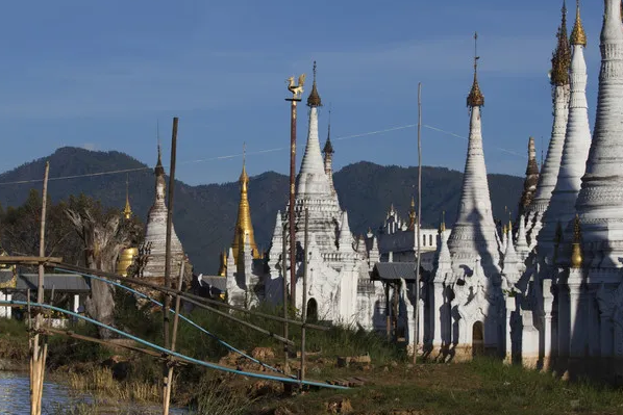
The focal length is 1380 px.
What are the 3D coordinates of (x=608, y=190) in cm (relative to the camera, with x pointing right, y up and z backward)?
(769, 43, -3587)

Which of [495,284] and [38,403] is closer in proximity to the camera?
[38,403]

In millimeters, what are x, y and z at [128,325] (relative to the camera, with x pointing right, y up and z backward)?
(-5952, -3833, -44950)

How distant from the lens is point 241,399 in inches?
1060

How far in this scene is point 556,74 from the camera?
51.5 meters

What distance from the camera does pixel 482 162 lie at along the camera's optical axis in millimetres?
50004

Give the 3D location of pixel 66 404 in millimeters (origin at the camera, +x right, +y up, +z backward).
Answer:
(-5311, -4263, -29854)

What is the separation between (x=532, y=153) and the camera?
63.2m

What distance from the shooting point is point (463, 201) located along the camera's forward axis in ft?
162

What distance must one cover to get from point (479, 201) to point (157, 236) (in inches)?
865

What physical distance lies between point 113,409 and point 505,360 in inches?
485

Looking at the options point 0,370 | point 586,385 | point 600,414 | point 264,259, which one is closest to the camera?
point 600,414

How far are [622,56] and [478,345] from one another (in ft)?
32.4

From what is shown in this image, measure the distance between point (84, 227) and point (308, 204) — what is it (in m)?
8.50

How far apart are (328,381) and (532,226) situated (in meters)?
24.0

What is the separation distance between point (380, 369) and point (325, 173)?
77.5 ft

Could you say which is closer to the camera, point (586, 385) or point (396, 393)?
point (396, 393)

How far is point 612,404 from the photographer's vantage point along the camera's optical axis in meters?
24.2

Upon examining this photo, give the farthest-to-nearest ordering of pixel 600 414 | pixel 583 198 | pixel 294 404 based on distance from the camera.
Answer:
pixel 583 198
pixel 294 404
pixel 600 414

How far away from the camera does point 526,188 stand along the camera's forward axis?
63.2 metres

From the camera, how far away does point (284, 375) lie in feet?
82.9

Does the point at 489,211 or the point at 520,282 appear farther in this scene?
the point at 489,211

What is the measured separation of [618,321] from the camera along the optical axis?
111 ft
